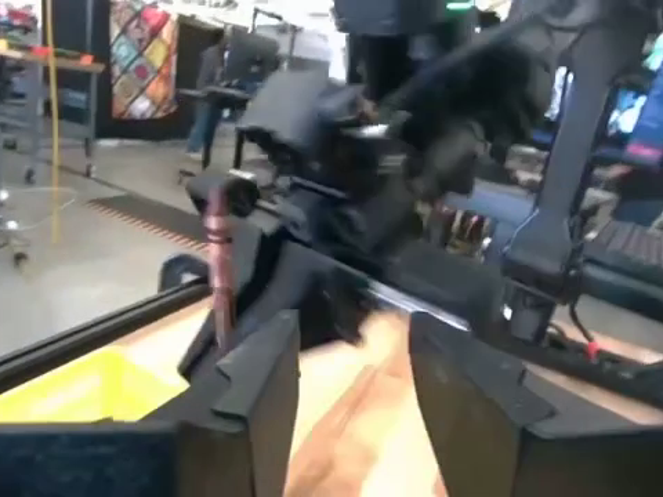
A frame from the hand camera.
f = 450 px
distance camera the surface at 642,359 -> About 0.58 m
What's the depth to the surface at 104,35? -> About 4.84 m
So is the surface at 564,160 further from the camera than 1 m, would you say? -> No
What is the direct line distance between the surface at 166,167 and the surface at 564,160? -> About 4.87 m
